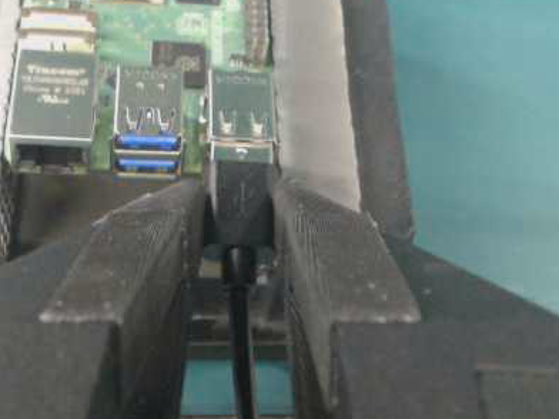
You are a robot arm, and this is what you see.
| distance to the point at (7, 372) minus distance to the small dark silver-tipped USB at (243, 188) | -9 cm |
